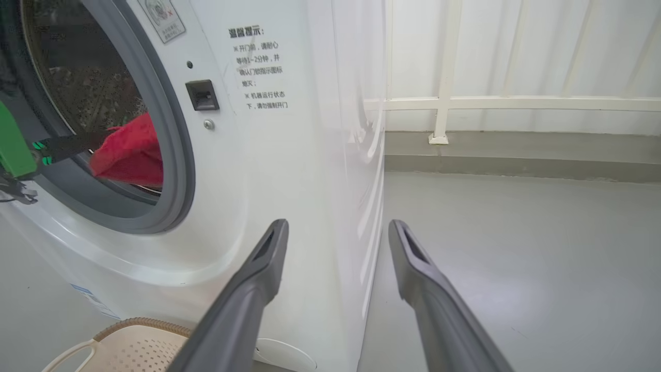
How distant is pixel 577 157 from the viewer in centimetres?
81.7

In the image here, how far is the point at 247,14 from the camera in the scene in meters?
0.131

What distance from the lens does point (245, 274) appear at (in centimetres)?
7.4

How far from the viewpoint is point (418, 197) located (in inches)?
32.91

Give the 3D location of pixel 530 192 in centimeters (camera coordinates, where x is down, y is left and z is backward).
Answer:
(3.0, -64.7, -79.6)

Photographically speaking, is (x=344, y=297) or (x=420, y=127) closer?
(x=344, y=297)

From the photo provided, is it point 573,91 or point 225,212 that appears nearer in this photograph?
point 225,212

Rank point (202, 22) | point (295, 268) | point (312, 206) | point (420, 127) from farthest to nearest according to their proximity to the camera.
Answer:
point (420, 127) → point (295, 268) → point (312, 206) → point (202, 22)

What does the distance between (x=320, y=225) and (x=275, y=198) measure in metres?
0.041

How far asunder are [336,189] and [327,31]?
10.6 cm

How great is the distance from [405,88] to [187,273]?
0.905 meters

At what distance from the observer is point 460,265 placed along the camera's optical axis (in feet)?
1.934

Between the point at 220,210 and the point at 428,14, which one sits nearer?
the point at 220,210

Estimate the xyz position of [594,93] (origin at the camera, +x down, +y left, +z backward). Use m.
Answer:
(-0.305, -0.900, -0.809)

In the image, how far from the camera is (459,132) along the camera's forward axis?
3.397ft

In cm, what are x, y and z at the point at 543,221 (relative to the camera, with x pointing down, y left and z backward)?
(10.4, -59.3, -68.1)

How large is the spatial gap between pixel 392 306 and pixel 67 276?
0.633 meters

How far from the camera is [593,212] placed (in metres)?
0.686

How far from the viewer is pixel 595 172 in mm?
807

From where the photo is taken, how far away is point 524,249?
0.606m

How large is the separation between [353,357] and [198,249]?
0.256 metres

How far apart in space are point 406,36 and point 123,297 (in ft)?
3.367

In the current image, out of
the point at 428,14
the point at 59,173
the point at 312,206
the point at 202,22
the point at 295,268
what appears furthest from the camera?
the point at 428,14
